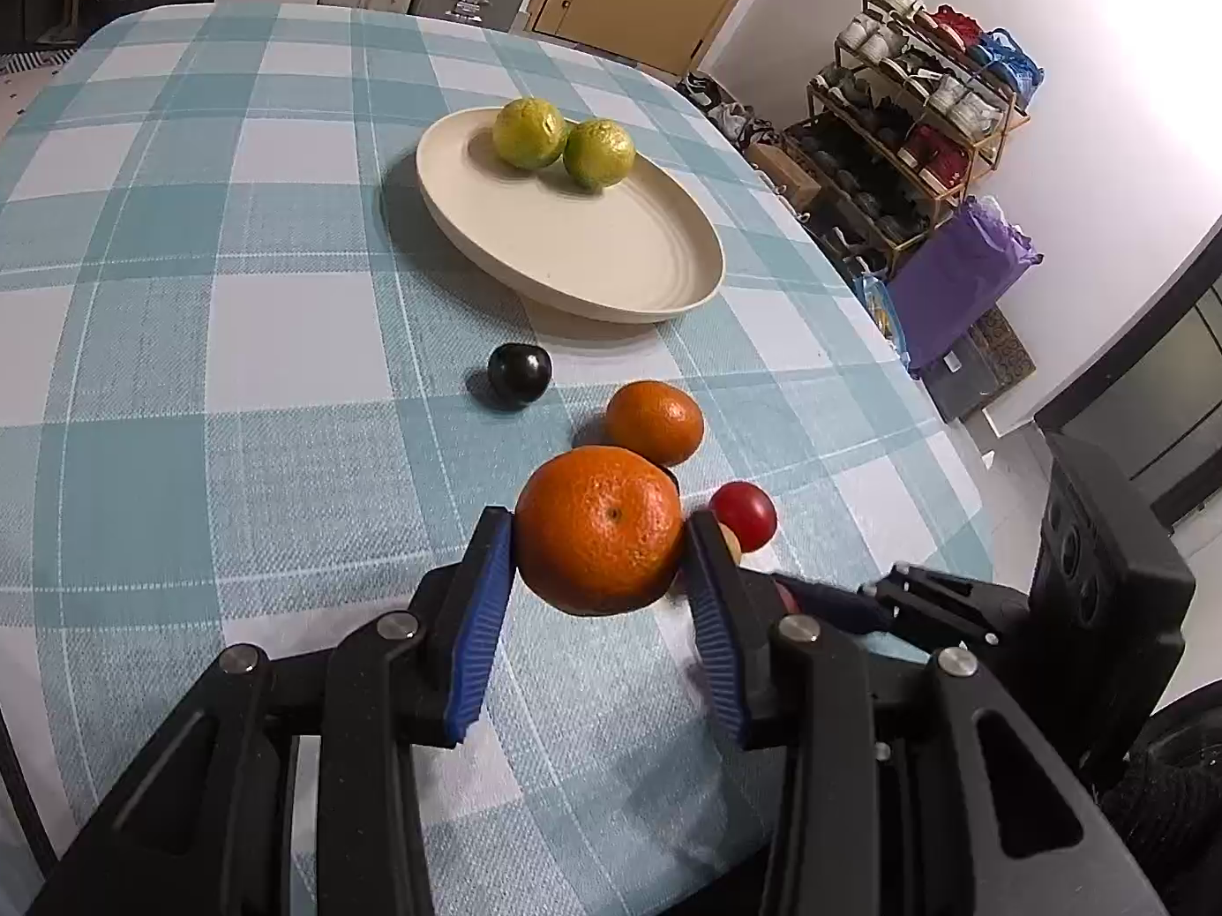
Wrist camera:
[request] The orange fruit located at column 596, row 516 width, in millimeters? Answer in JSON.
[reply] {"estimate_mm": 37}
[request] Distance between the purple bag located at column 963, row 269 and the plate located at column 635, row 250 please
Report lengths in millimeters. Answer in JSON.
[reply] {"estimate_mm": 1393}
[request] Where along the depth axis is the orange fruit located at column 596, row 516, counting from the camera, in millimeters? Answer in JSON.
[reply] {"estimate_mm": 115}
